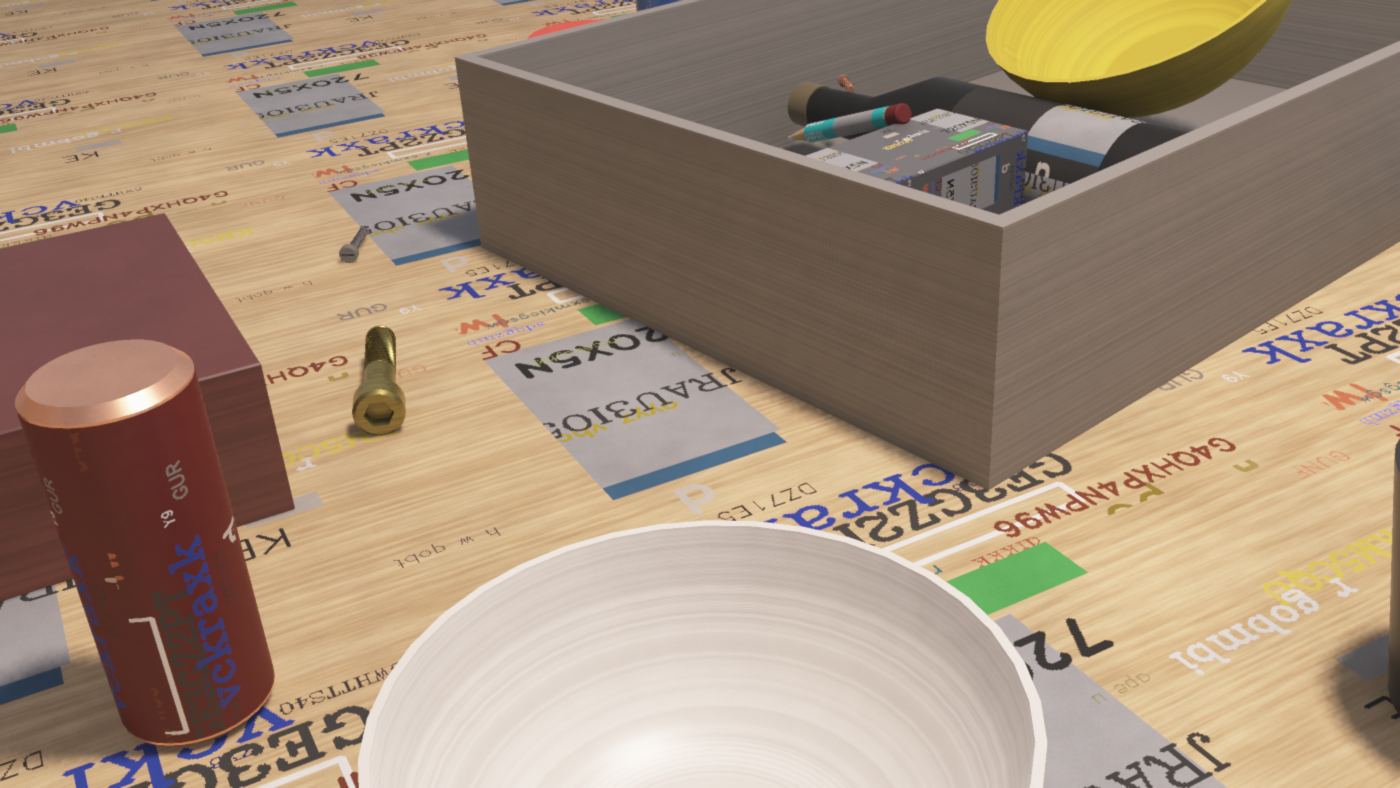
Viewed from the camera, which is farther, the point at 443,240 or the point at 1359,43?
the point at 1359,43

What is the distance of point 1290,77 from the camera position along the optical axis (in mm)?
1032

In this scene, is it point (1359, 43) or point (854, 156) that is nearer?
point (854, 156)

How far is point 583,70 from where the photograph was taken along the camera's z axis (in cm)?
85.0

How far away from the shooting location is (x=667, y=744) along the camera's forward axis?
0.45m

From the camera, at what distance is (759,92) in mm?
954

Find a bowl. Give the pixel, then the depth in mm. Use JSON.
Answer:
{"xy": [1127, 45], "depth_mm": 884}

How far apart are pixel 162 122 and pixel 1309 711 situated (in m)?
1.00

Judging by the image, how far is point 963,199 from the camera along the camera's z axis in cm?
73.6

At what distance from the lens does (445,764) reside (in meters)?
0.41

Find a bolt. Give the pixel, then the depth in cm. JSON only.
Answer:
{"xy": [351, 249], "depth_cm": 83.9}

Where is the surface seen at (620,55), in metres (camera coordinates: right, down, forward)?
(-0.050, -0.214, 0.865)

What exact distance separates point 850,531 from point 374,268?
401mm

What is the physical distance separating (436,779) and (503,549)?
0.562 feet

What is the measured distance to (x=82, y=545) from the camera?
0.43 metres

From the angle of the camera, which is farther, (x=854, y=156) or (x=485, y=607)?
(x=854, y=156)

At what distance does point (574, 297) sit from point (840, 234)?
8.97 inches

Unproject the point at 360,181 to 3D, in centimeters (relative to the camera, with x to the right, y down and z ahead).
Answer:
(-24.3, -15.2, 97.8)

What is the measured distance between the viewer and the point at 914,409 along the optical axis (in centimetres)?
60.0
